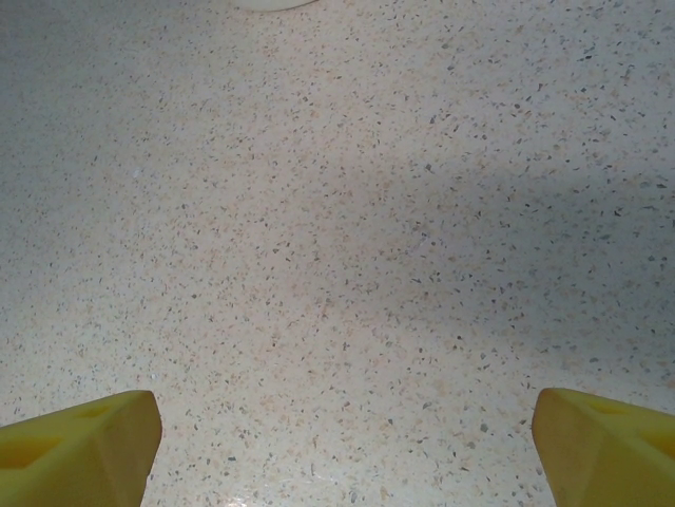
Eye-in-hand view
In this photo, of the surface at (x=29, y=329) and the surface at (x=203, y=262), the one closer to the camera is the surface at (x=203, y=262).
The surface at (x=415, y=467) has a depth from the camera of 0.205 meters.
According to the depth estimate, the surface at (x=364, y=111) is 0.273 meters from the camera.
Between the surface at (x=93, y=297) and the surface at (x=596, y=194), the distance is 0.359 meters.
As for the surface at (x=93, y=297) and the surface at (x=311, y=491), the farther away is the surface at (x=93, y=297).
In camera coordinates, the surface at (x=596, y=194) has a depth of 0.203 meters.
